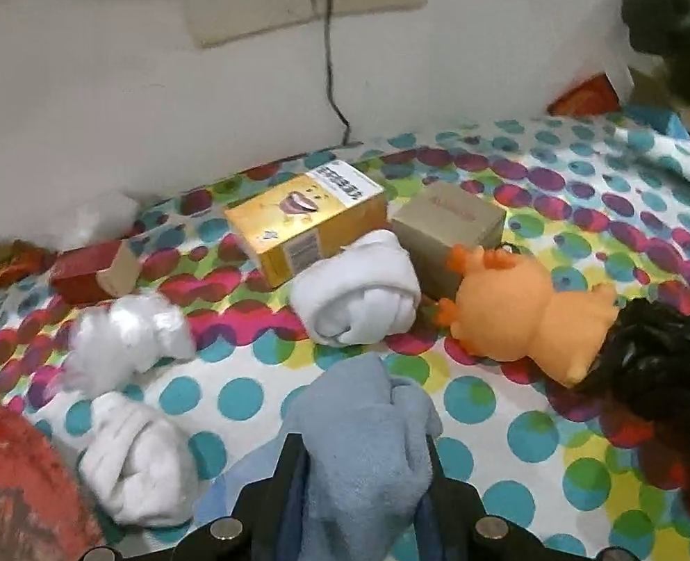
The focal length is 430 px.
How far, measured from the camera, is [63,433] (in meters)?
0.196

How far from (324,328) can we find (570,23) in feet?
1.168

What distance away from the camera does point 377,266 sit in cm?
18.9

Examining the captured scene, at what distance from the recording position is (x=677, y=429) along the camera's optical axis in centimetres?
14.2

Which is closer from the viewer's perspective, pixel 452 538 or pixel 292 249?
pixel 452 538

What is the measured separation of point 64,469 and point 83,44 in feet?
0.883

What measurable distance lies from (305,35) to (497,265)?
223 mm

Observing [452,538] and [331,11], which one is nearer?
[452,538]

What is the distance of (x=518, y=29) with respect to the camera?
0.303 meters

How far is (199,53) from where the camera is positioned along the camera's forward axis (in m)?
0.264

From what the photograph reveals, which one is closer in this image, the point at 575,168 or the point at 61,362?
the point at 61,362

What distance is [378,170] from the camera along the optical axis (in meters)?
0.319

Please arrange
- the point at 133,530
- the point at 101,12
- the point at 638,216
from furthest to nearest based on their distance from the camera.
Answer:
the point at 638,216 → the point at 101,12 → the point at 133,530

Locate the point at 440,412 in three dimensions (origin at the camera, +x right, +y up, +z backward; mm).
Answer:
(44, -59, -184)

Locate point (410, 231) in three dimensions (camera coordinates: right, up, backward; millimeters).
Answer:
(32, 25, -211)

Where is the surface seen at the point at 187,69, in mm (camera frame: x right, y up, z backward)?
(-113, 156, -269)

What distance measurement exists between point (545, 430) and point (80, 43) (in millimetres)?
368

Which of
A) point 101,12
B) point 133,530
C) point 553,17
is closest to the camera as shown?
point 133,530

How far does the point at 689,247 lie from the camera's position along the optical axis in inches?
9.25

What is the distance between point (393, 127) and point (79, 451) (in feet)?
1.086

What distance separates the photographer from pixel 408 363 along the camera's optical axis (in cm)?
20.3

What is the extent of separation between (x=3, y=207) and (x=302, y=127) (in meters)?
0.269

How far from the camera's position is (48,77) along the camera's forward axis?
231 millimetres
